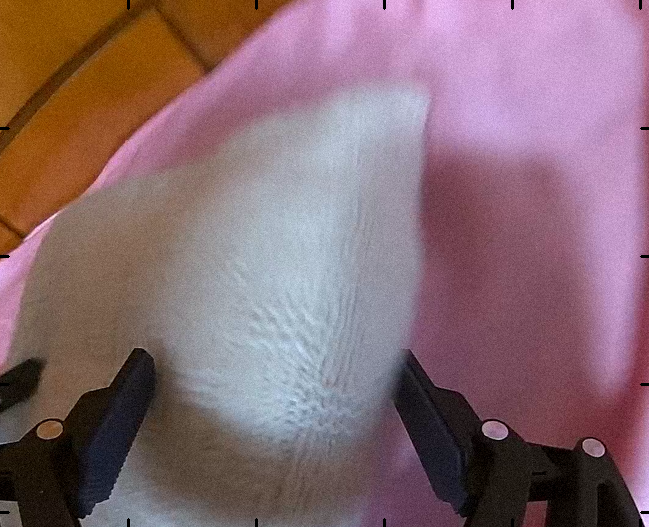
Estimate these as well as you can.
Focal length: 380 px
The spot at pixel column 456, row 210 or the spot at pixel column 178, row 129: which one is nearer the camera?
the spot at pixel column 456, row 210
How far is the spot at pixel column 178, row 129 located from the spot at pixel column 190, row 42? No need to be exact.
about 6 inches
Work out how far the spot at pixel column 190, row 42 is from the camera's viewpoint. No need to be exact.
about 15 inches
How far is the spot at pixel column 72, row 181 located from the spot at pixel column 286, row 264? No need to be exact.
about 19 inches
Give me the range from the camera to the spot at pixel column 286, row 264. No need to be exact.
about 5 inches
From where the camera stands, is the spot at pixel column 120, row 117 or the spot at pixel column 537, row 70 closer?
the spot at pixel column 537, row 70
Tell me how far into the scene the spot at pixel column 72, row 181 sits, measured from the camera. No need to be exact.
about 17 inches
